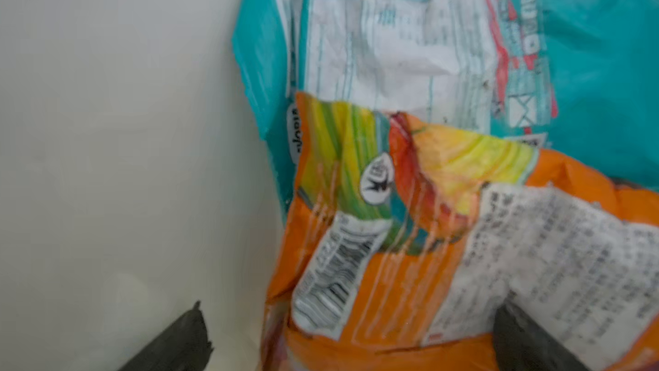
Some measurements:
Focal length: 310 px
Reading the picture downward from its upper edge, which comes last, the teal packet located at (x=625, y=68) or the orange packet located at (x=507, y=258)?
the orange packet
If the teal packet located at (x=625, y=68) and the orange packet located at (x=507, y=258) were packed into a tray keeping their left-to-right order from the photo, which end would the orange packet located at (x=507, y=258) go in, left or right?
left
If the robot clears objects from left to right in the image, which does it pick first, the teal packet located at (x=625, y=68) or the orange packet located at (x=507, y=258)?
the orange packet
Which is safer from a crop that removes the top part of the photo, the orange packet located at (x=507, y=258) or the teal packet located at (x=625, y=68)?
the orange packet
